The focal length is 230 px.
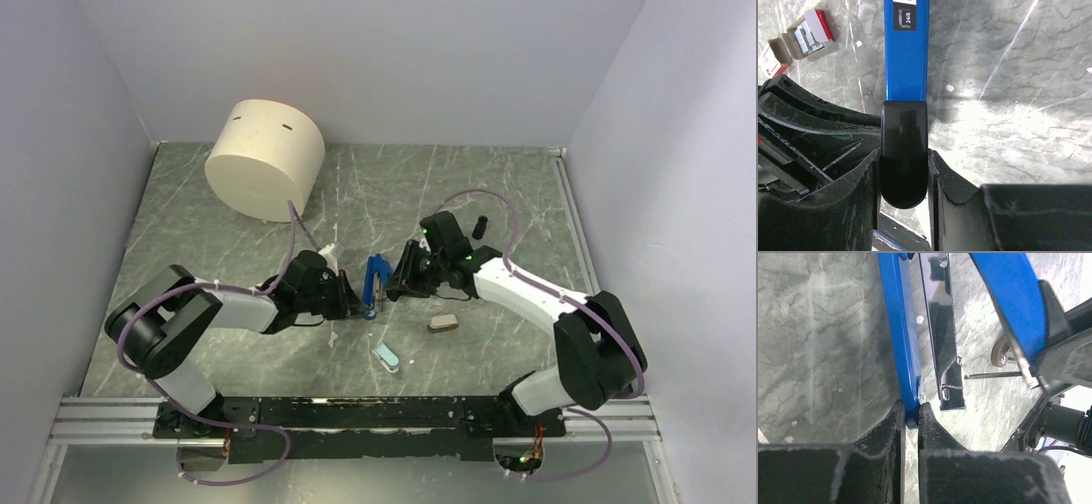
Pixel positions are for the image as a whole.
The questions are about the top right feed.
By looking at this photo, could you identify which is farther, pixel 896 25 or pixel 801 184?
pixel 801 184

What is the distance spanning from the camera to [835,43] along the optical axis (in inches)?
10.24

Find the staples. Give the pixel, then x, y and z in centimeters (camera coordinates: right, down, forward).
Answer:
(807, 38), at (-14.1, -10.4, 26.7)

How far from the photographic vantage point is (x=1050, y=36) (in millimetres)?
143

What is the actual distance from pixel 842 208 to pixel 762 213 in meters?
0.03

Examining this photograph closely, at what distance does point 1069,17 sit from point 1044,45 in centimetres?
1.9

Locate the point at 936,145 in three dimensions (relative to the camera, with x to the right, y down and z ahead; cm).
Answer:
(1.2, 2.1, 23.6)

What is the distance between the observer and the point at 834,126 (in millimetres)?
190

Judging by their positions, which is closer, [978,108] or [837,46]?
[978,108]

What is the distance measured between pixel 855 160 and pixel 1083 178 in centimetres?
18.2

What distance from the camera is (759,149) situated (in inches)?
6.54

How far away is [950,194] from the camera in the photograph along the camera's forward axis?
73mm

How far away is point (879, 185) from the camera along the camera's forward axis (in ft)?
0.43

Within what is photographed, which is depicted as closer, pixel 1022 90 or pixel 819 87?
pixel 1022 90

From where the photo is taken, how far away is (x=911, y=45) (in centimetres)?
12.1

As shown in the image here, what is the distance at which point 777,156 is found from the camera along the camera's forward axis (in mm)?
173

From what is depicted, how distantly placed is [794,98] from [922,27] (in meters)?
0.13

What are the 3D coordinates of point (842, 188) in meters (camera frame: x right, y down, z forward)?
(-0.029, 0.022, 0.080)
